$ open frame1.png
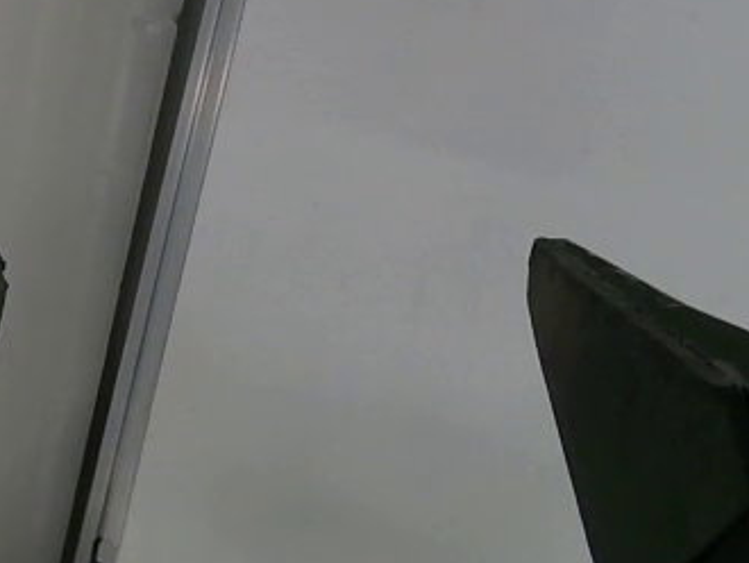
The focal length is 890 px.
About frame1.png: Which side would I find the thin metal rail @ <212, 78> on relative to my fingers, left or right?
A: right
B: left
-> B
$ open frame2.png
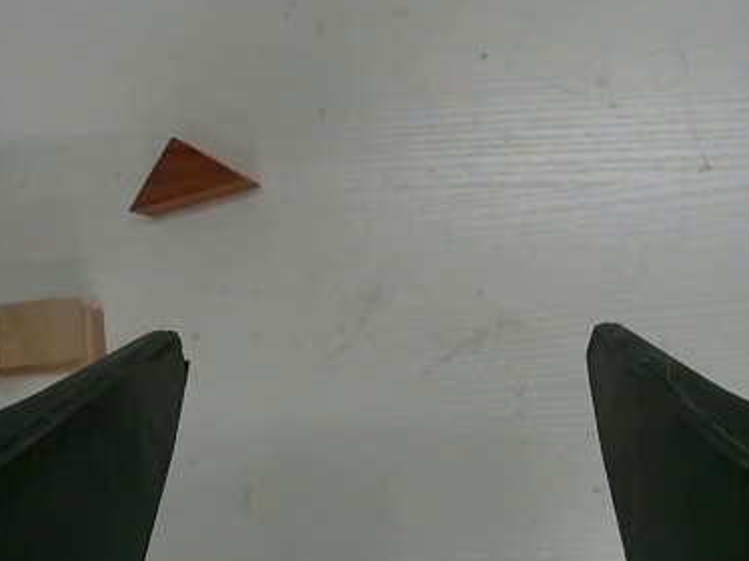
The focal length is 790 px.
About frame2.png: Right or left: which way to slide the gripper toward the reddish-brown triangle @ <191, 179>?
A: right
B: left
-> B
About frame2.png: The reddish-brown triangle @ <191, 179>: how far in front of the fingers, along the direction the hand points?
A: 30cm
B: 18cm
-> B
